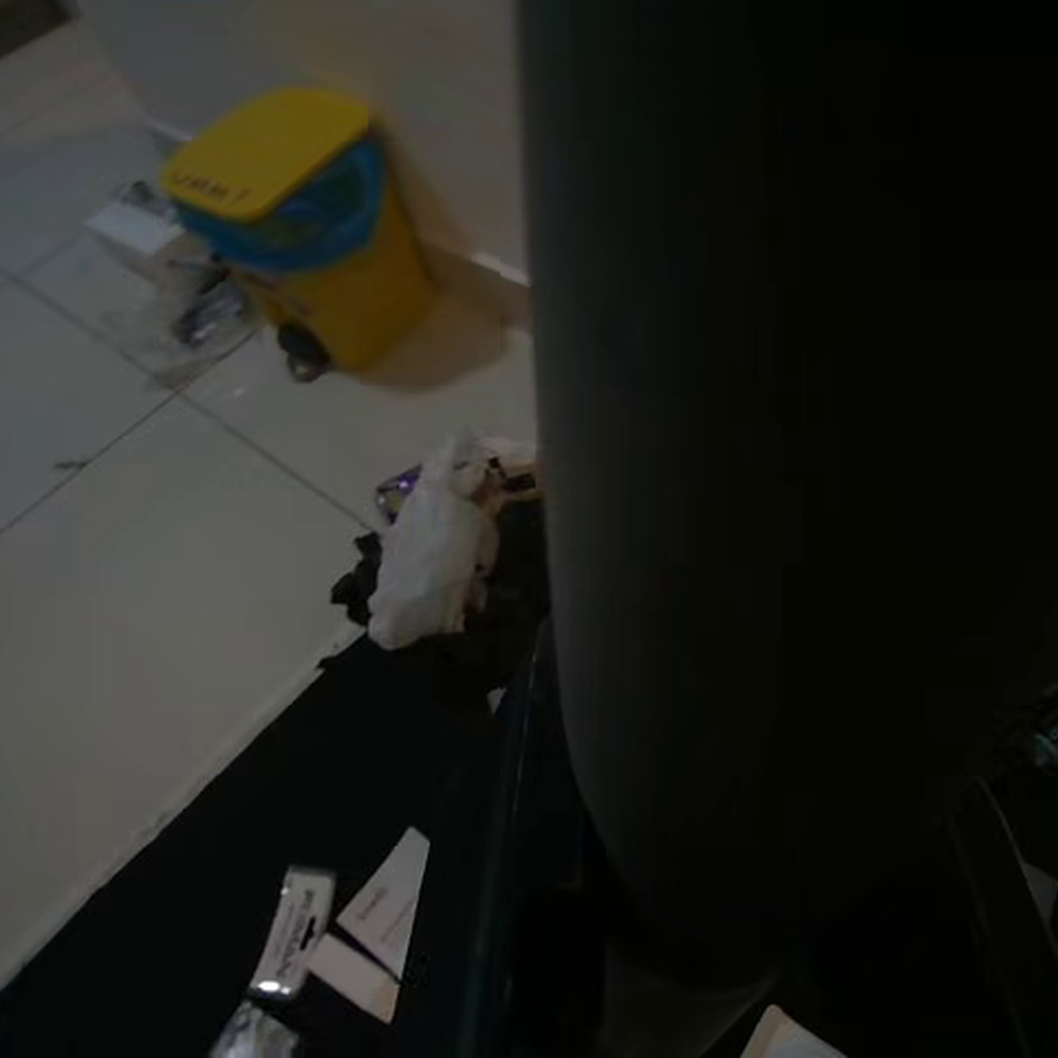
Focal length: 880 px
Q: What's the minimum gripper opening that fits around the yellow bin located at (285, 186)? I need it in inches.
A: 7.1
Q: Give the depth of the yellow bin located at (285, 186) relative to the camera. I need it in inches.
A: 30.3
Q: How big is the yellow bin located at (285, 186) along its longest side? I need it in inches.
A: 10.2
